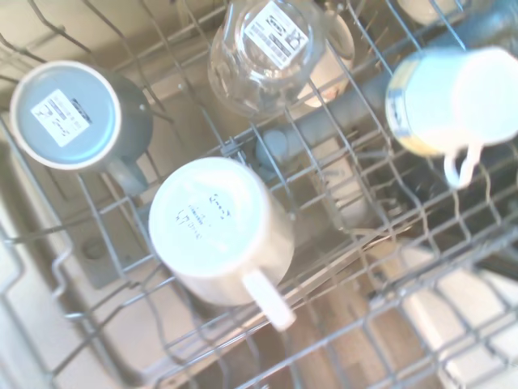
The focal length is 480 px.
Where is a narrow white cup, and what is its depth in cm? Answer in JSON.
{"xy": [456, 102], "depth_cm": 32.0}
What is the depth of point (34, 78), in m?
0.340
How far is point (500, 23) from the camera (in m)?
0.391
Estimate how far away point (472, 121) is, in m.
0.324
